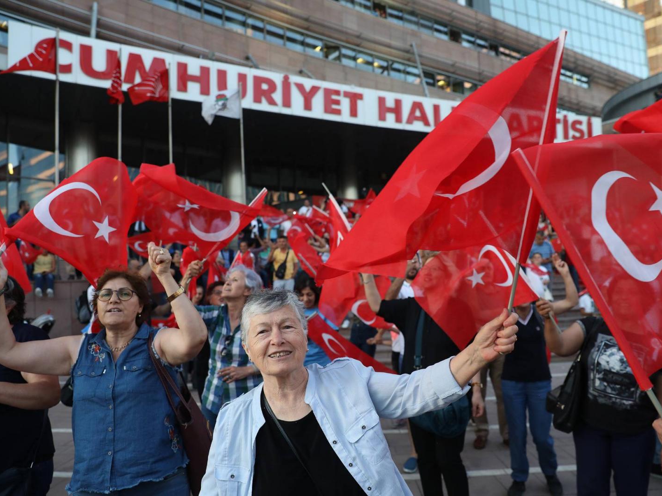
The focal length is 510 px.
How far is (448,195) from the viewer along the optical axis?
2.53m

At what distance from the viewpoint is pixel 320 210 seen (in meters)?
14.2

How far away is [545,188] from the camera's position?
2.01 metres

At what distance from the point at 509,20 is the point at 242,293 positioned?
121 ft

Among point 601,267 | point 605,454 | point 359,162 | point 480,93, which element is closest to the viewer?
point 601,267

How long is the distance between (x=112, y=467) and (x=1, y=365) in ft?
3.09

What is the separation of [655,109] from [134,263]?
7.41 m

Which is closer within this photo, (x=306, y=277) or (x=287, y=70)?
(x=306, y=277)

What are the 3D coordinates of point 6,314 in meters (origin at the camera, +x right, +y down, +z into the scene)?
(-1.75, 0.36, 2.79)

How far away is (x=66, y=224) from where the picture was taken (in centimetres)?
389

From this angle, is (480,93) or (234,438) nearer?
(234,438)

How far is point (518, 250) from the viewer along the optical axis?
2438 mm

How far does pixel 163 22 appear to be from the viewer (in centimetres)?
2055

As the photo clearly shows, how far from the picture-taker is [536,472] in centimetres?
494

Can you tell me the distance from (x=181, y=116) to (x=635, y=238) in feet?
62.4

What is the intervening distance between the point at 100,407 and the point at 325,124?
18.7m

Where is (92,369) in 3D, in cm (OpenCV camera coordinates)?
(-122, 62, 264)

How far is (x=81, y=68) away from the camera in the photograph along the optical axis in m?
15.2

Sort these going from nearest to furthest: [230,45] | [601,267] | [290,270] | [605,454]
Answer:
1. [601,267]
2. [605,454]
3. [290,270]
4. [230,45]

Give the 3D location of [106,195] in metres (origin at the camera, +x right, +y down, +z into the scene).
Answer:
(-1.82, -0.42, 4.18)

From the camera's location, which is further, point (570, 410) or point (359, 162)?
point (359, 162)

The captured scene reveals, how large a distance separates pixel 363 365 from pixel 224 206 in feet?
10.5

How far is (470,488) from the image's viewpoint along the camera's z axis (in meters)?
4.58
